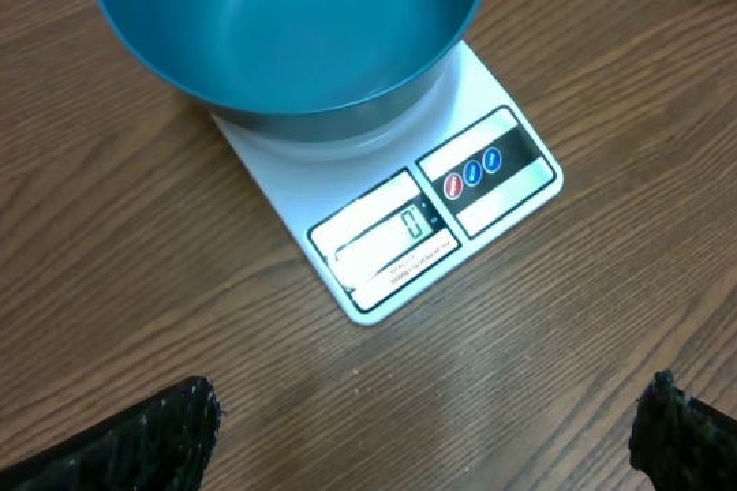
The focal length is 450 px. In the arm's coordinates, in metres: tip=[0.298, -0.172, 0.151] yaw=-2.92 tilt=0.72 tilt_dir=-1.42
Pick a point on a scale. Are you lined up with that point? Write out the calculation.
Scale: pixel (395, 198)
Going straight down, the gripper lands at: (414, 379)
Offset right in the image ≈ -0.013 m
Offset up in the image ≈ 0.098 m
Image right, in the arm's axes = (cos(yaw), sin(yaw)) = (cos(-2.92), sin(-2.92)) = (-0.976, -0.220)
Image up, in the arm's axes = (-sin(yaw), cos(yaw)) = (0.220, -0.976)
Move = offset right × image right + offset up × image up = -0.013 × (-0.976, -0.220) + 0.098 × (0.220, -0.976) = (0.034, -0.093) m
Target = tip + move = (0.298, -0.172) + (0.034, -0.093) = (0.332, -0.265) m
Length of the move = √(0.034² + (-0.093)²) = 0.099 m
Lined up (within 0.02 m)? 0.099 ≥ 0.02, so no
